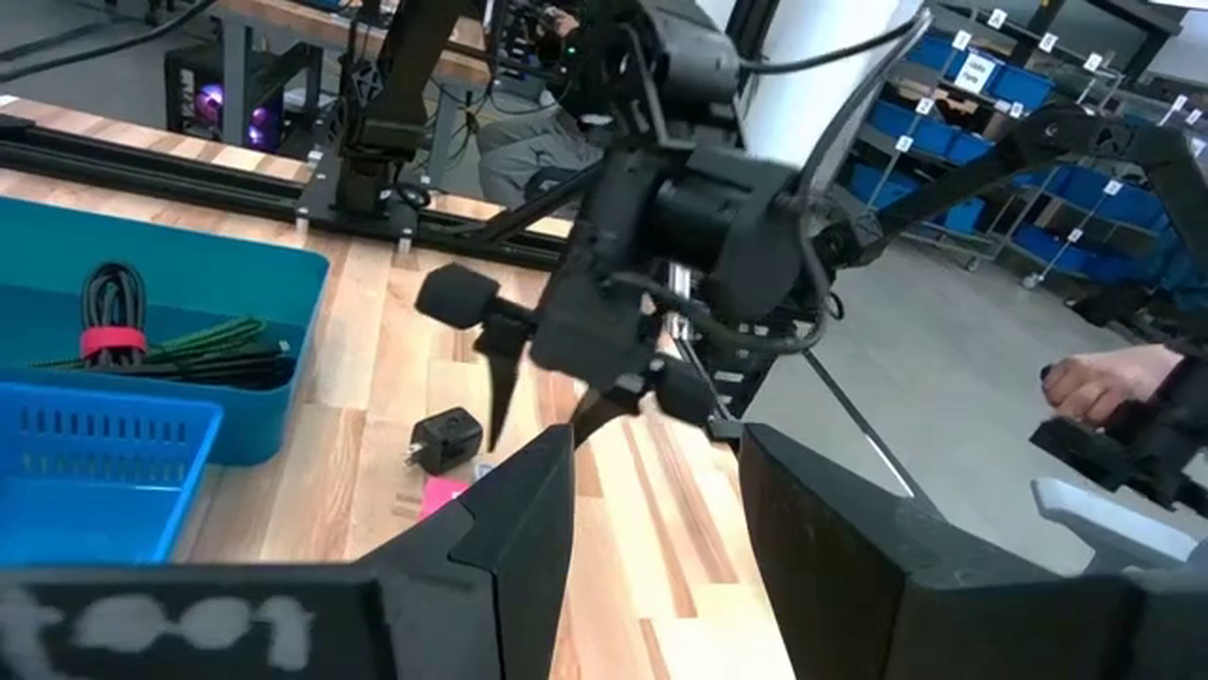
What does the black plug block at <446, 435> measure across in centimetres? I'd put it at 5.2 cm.
Next, the distance between the black plug block at <446, 435> and the red strap at <106, 337>. (Unit: centimetres) Roughly 22.0 cm.
